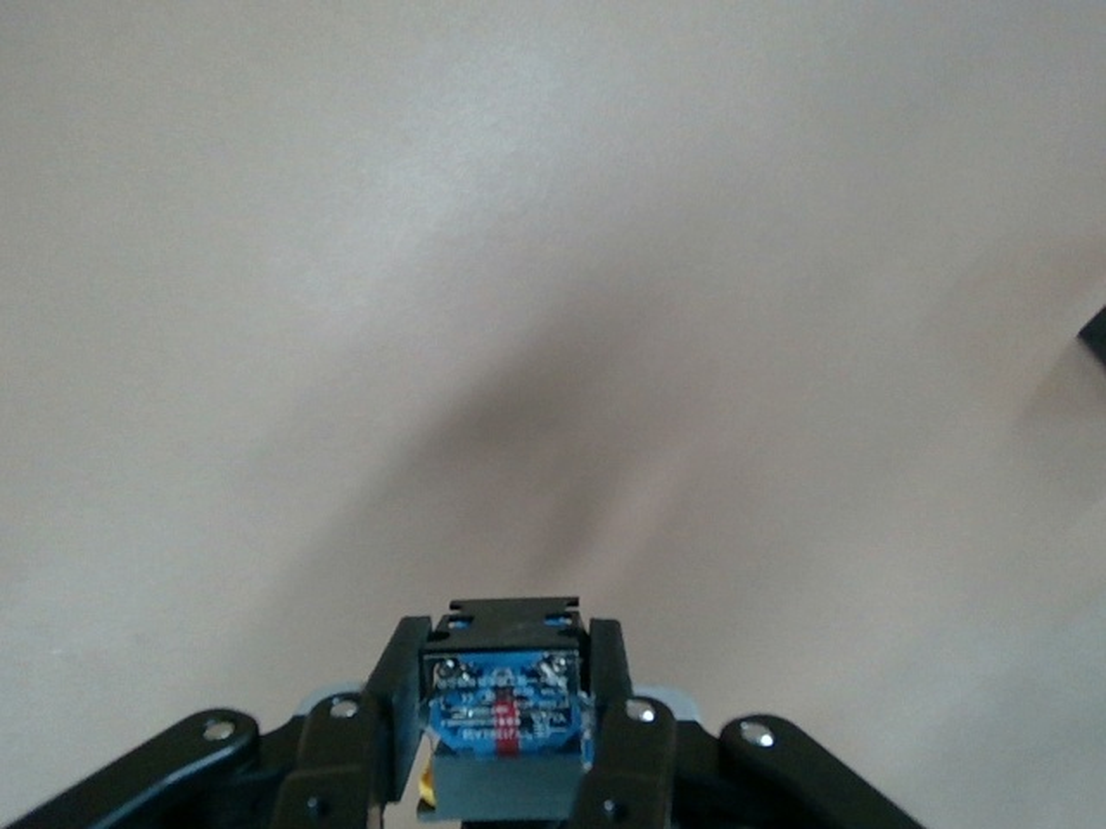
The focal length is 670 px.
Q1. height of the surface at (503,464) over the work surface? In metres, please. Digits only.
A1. 0.000

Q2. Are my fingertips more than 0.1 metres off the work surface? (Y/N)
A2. Y

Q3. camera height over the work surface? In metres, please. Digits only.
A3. 0.344

